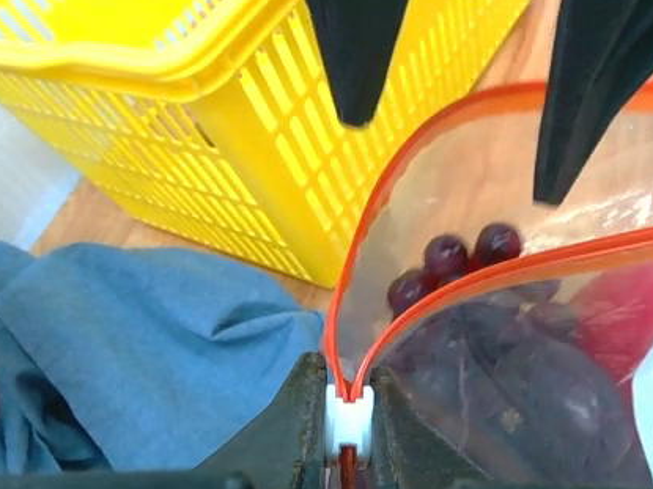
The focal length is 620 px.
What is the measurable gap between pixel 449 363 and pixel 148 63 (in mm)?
199

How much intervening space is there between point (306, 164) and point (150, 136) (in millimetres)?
95

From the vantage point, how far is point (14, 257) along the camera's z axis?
0.43m

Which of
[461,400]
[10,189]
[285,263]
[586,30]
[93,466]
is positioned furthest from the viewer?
[10,189]

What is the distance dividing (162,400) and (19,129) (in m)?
0.42

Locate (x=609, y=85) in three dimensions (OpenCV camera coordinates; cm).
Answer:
(6.4, -3.6, 14.0)

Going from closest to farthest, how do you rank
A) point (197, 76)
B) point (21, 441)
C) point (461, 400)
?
point (461, 400) → point (197, 76) → point (21, 441)

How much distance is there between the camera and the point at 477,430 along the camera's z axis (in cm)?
15.9

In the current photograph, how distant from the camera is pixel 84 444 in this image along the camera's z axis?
40.7 cm

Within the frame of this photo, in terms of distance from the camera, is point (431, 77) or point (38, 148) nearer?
point (431, 77)

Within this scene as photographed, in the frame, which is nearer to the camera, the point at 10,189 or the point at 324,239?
the point at 324,239

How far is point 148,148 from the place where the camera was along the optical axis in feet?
1.32

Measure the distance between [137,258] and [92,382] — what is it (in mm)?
91

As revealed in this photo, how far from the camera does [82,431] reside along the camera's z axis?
16.15 inches

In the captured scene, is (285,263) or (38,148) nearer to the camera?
(285,263)

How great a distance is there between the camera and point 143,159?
42.4 cm

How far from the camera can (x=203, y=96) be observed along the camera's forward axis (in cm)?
29.9

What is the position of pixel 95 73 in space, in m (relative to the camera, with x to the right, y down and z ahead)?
(-0.114, -0.084, 0.315)

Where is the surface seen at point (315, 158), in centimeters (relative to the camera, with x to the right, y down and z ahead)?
(-0.7, -5.3, 38.7)

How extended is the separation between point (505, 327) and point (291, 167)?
227 millimetres

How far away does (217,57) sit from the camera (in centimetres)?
28.3

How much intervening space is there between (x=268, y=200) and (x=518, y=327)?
0.755 ft

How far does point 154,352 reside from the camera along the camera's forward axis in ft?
1.38
